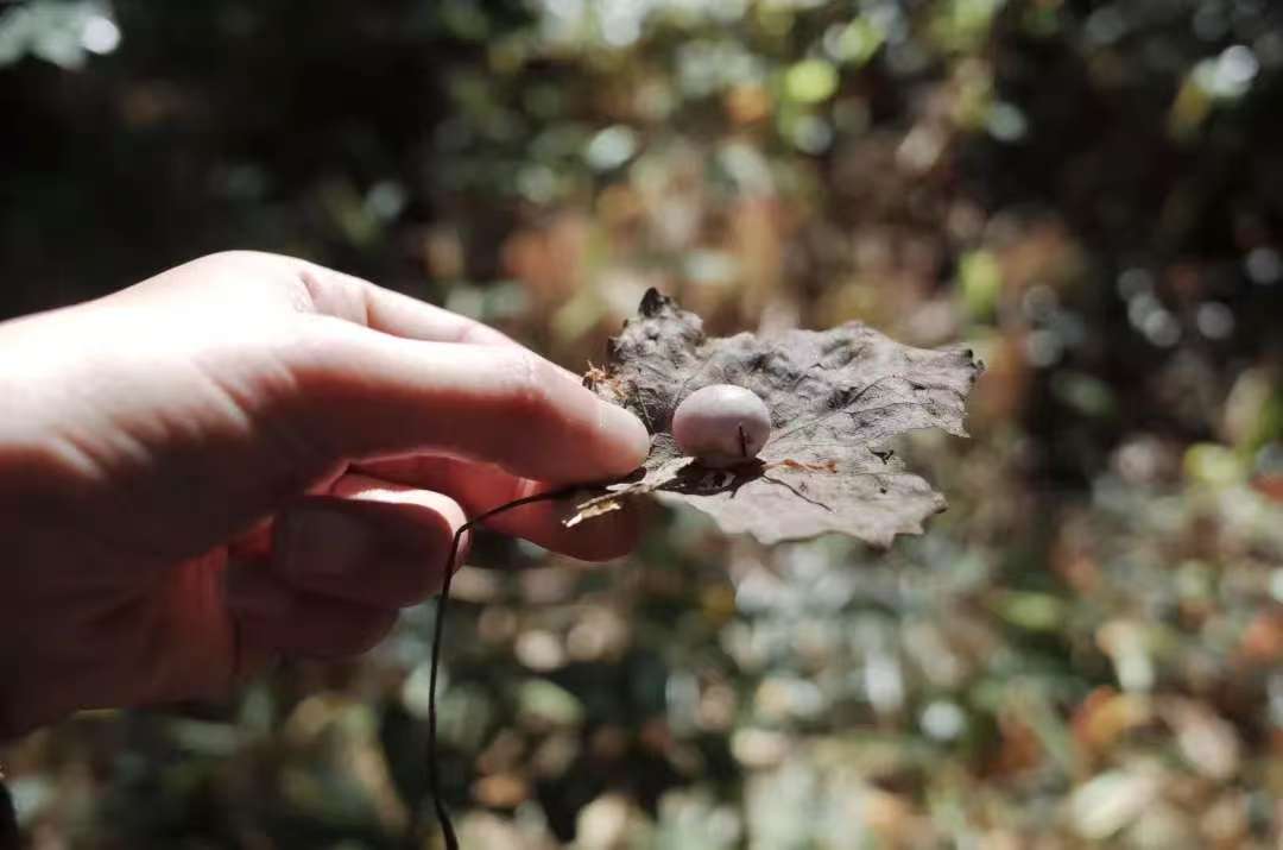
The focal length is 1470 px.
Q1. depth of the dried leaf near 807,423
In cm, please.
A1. 26.5 centimetres

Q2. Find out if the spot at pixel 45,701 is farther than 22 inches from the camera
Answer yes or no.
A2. No

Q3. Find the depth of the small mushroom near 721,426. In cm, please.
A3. 24.8 centimetres

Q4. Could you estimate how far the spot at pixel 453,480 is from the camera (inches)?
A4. 12.8 inches

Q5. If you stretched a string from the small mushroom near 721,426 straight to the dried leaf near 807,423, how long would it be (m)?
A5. 0.024 metres

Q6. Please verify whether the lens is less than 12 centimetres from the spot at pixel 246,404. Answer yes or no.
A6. No

